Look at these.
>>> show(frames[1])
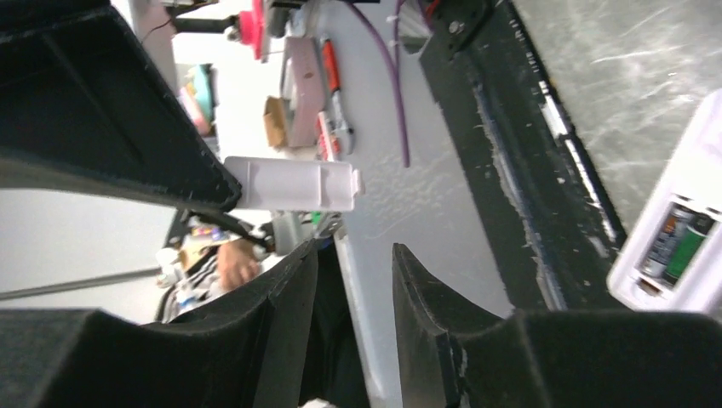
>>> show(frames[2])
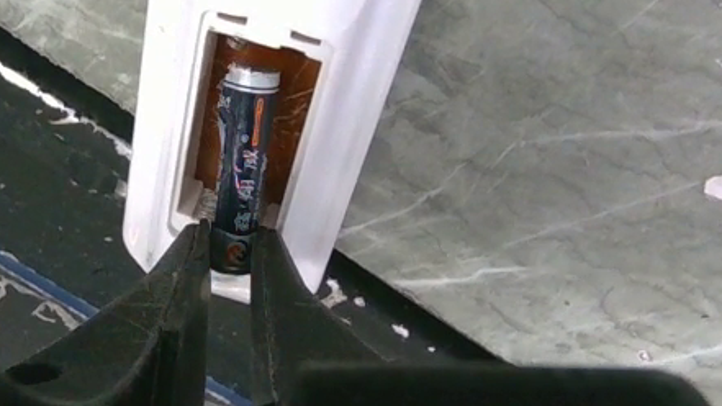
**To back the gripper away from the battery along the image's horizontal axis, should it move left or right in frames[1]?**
left

